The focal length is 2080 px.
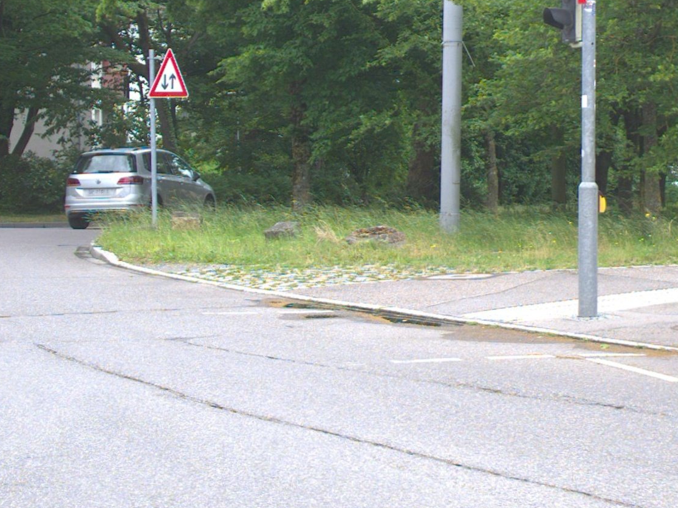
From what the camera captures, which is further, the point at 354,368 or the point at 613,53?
the point at 613,53

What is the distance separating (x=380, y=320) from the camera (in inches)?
702

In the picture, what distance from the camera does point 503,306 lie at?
18.3 meters

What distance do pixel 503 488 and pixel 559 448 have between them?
1.34 meters

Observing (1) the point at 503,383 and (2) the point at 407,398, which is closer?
(2) the point at 407,398

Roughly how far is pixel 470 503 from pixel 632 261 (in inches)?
546

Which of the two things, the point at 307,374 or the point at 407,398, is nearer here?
the point at 407,398

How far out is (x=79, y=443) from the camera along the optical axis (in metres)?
10.3

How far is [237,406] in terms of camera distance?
11886mm

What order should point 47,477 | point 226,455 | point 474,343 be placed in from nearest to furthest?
point 47,477, point 226,455, point 474,343

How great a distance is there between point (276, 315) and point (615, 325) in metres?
3.22

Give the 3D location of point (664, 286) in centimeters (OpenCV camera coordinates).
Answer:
(302, 30, 1926)

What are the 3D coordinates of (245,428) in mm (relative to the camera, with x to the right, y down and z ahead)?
(-496, 911, 10998)

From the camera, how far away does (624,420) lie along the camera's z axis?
11.3 m

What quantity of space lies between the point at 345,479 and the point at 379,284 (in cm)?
1169

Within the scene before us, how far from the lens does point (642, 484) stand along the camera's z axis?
30.4 feet

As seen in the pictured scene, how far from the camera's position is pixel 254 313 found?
1833 centimetres

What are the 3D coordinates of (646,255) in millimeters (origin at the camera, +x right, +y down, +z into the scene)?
(3331, 16, 22487)

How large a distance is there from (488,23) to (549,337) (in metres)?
13.7

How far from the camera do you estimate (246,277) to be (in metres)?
22.5

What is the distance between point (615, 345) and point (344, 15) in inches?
668

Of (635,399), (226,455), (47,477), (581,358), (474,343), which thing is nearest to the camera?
(47,477)

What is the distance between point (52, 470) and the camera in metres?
9.49
